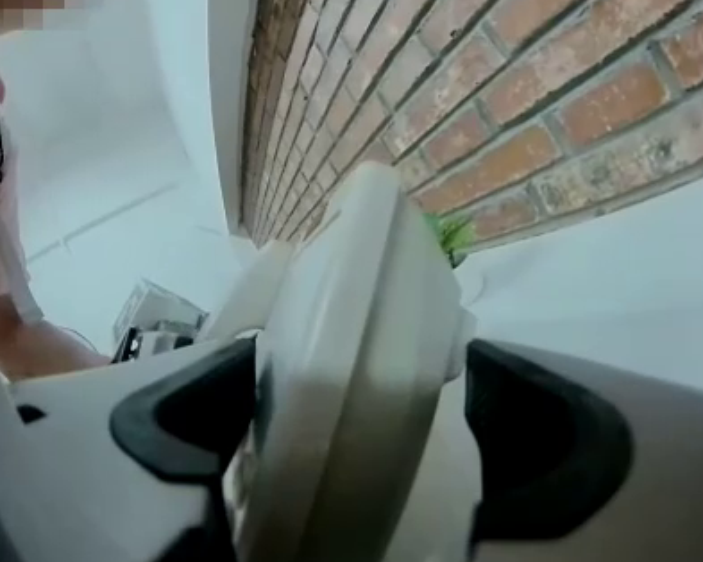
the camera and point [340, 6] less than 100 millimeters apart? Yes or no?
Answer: No
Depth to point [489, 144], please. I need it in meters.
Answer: Maybe 0.263 meters.
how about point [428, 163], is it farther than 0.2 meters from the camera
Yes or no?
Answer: Yes
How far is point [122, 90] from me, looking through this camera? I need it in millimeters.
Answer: It's 1669 millimeters away.
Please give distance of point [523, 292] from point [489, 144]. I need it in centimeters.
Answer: Roughly 17.2 centimeters.
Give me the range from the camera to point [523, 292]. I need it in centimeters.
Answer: 22.6 centimeters or so.
